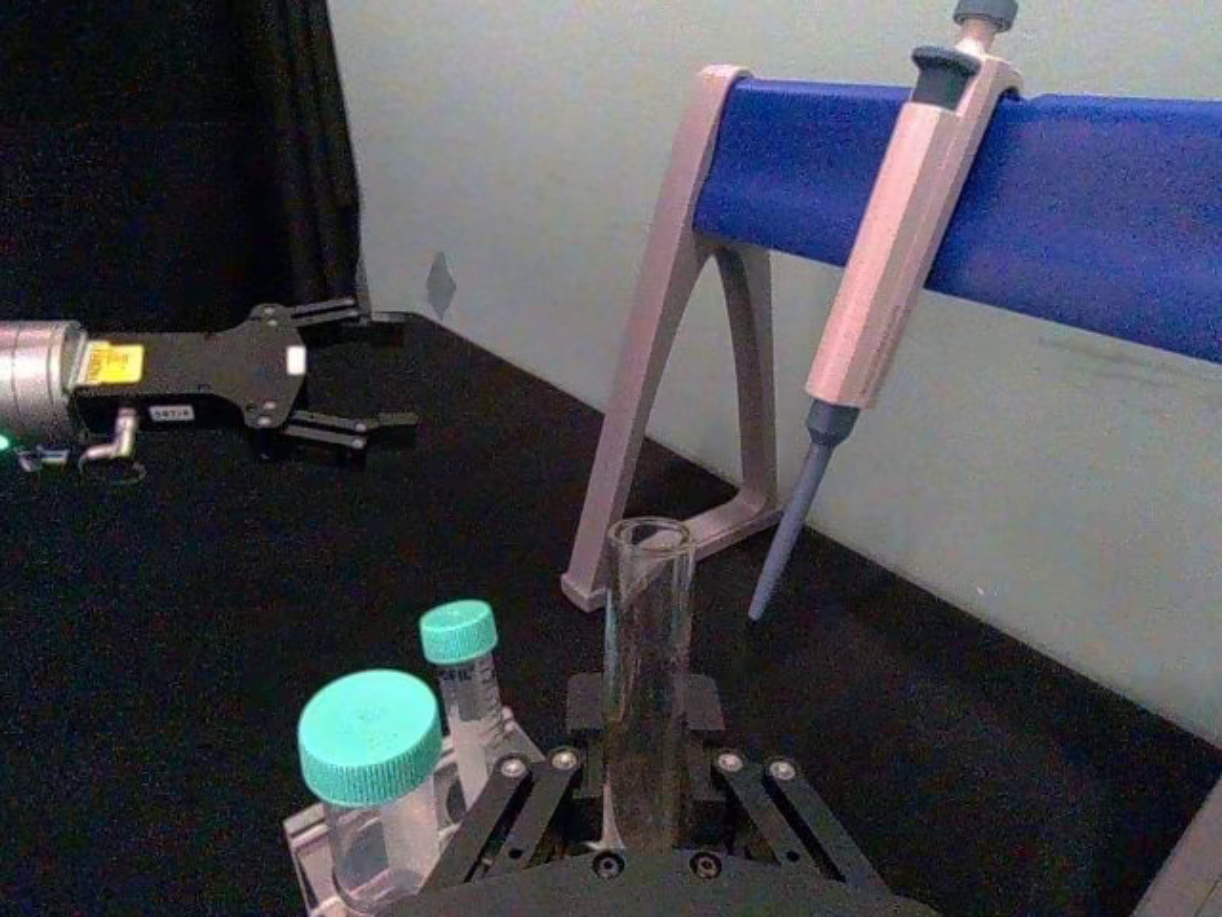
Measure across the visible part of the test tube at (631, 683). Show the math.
True span ≈ 1.5 cm
Edges: (603, 683), (684, 685)
Span in pixels = √((684 − 603)² + (685 − 683)²) = 81 px
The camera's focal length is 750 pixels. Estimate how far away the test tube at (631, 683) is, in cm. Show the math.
Distance = focal length × true span / span in pixels = 750 × 1.5 / 81 = 13.9 cm
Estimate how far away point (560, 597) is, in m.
0.429
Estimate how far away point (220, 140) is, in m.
0.858
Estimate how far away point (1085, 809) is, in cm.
31.5
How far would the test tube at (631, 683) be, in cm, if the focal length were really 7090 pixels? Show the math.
Distance = focal length × true span / span in pixels = 7090 × 1.5 / 81 = 131.3 cm
